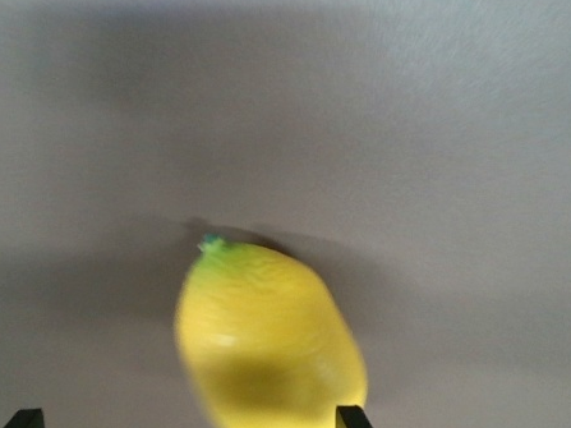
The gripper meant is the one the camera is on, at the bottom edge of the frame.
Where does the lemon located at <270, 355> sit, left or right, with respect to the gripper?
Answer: The lemon located at <270, 355>? right.
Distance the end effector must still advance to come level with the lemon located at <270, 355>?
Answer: Still 1.4 centimetres.
